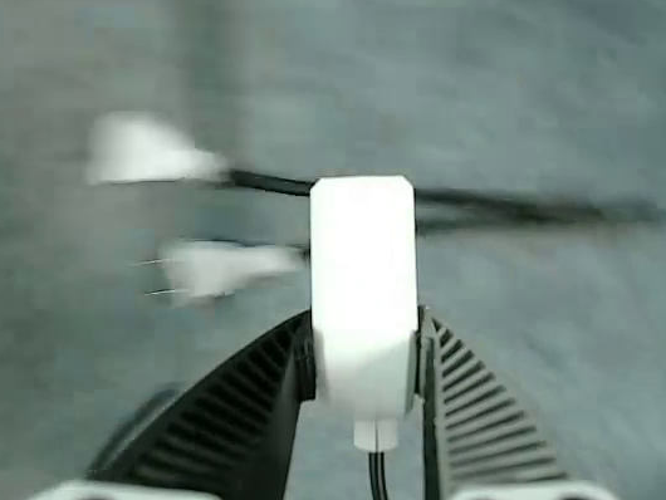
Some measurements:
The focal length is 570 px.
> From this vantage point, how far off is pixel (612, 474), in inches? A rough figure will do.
Approx. 9 inches
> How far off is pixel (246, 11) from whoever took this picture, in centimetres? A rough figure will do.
Approx. 18 centimetres
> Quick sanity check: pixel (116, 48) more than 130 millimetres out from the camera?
Yes
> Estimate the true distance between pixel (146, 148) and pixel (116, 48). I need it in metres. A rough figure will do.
Approx. 0.03 metres
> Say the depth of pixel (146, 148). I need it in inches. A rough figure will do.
Approx. 8 inches
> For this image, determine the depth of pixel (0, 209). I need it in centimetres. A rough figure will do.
Approx. 22 centimetres
